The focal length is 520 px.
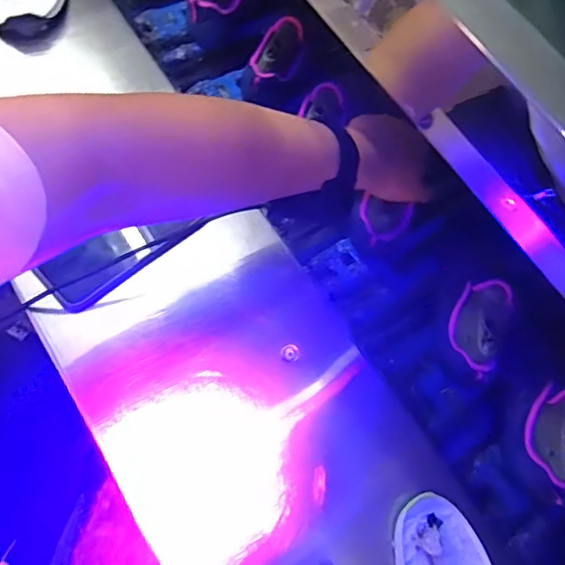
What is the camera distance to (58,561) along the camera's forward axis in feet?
3.718

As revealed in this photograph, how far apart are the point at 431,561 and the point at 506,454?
0.461 feet

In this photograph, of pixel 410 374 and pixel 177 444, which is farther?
pixel 177 444

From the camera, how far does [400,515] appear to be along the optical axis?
488mm

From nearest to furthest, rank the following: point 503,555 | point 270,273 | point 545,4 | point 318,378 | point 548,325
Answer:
point 545,4, point 503,555, point 548,325, point 270,273, point 318,378

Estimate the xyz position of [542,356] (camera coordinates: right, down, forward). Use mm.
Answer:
(305, 87, 591)

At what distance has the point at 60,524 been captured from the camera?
3.764ft

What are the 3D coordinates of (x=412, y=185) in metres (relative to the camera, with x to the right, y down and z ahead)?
(0.136, -0.103, 0.526)

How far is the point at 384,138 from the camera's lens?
1.723 ft

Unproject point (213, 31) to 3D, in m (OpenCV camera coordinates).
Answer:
(-0.095, -0.349, 0.706)

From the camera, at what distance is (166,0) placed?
2.442 feet

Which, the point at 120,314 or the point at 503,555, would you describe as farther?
the point at 120,314

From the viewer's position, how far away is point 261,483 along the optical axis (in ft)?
2.924

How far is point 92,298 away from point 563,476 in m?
0.474

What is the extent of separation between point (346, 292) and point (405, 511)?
0.232m

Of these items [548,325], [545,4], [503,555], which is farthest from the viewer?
[548,325]

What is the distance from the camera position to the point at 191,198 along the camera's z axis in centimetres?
36.1

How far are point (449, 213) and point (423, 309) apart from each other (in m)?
0.144

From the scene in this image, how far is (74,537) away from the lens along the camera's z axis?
45.33 inches

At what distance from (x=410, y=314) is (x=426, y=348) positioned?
4.4 cm

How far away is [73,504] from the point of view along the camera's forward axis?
116.1 centimetres

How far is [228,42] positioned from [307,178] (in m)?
0.411

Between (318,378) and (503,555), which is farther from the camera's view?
(318,378)
